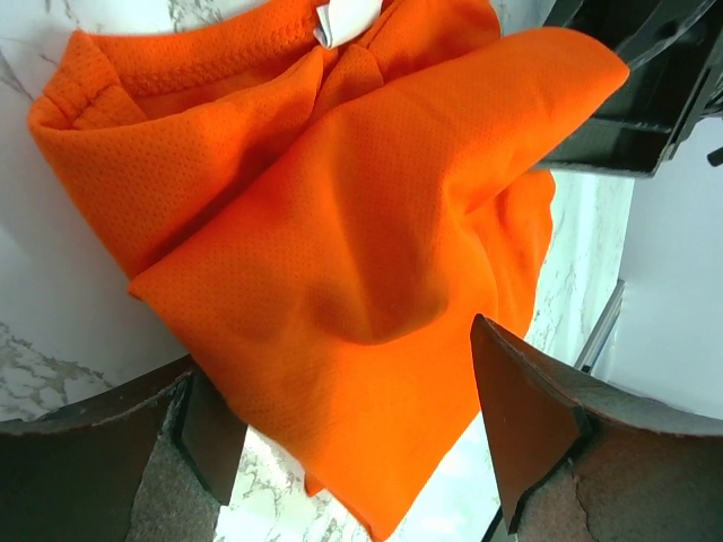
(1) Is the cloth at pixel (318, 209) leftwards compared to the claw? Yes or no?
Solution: yes
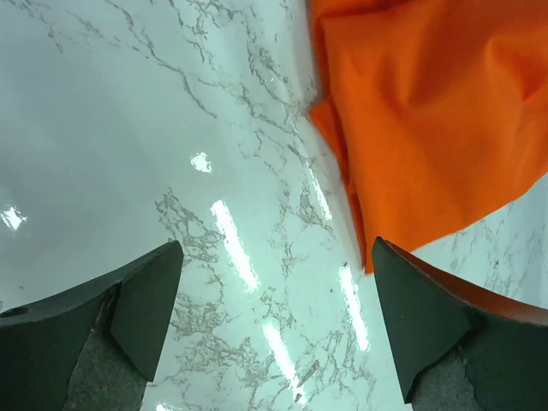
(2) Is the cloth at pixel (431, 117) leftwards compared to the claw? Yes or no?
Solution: no
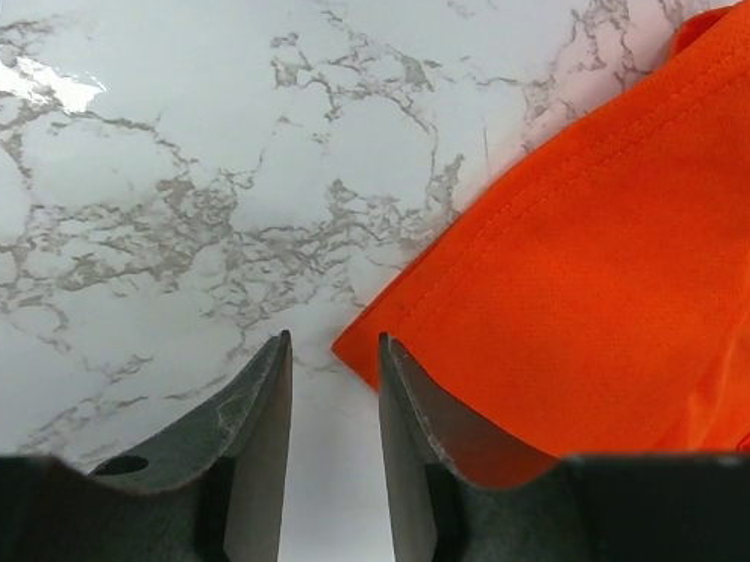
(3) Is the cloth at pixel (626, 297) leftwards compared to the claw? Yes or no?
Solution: no
